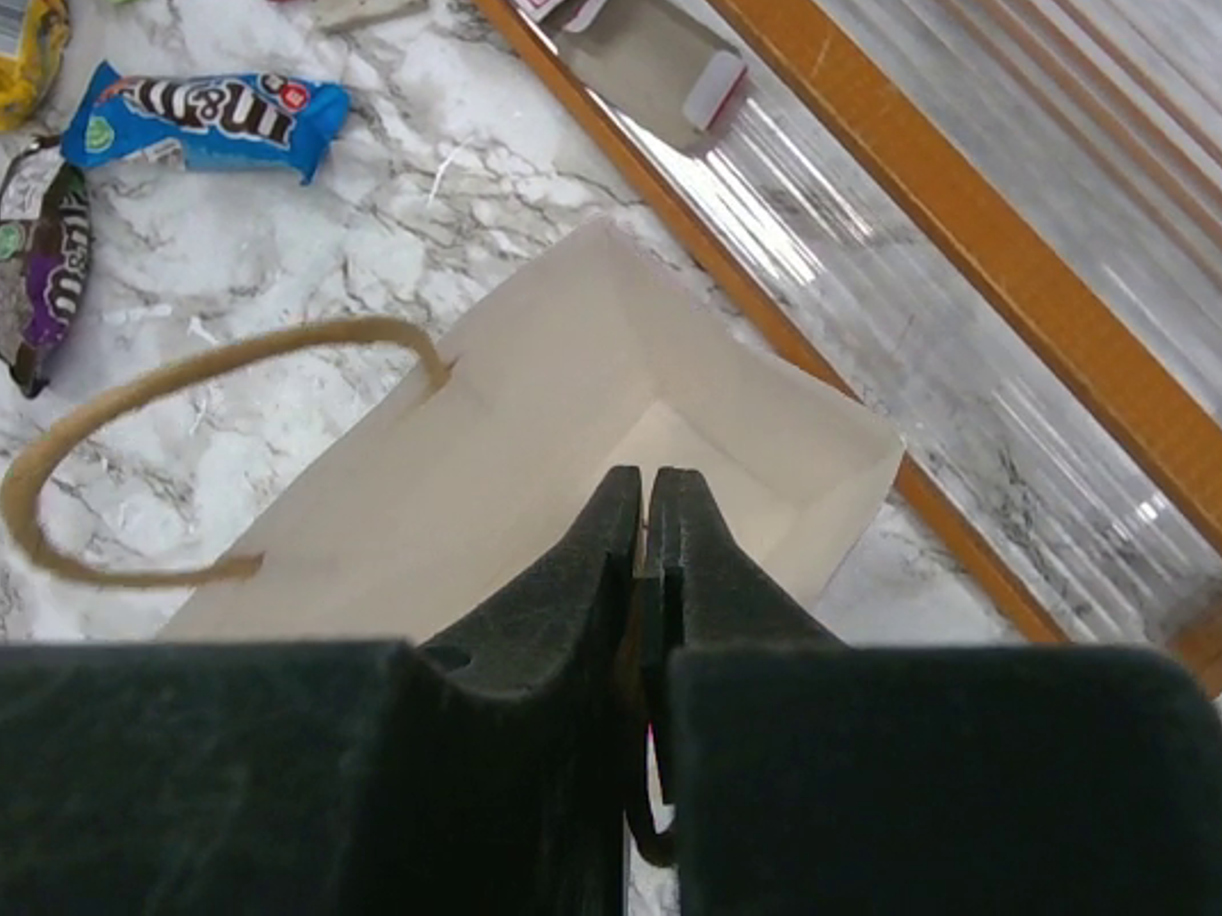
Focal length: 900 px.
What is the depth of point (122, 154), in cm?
40.7
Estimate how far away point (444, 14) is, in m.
0.43
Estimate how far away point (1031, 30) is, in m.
0.40
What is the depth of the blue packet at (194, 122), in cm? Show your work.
Real span ≈ 11.2 cm
Edge pixels: (78, 114), (338, 132)
Apparent span = √((338 − 78)² + (132 − 114)²) = 261 px
Distance = focal length × real span ÷ apparent span = 900 × 11.2 ÷ 261 = 38.6 cm
